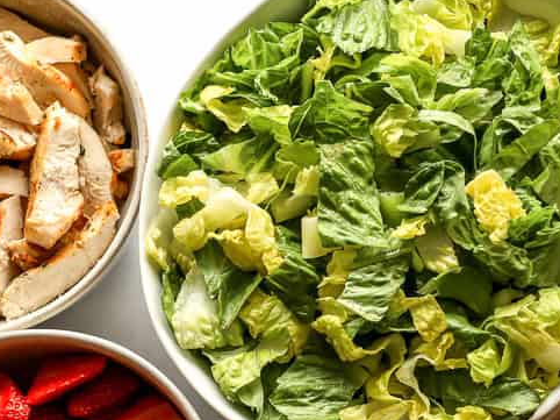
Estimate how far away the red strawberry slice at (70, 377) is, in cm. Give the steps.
Opposite edges: (26, 400), (105, 357)
Real size ≈ 3.9 cm
Size in the image = sqrt((105 - 26)^2 + (400 - 357)^2) = 90 px
Focal length ≈ 1130 px
Depth = focal length * real size / size in the image = 1130 * 3.9 / 90 = 49.0 cm
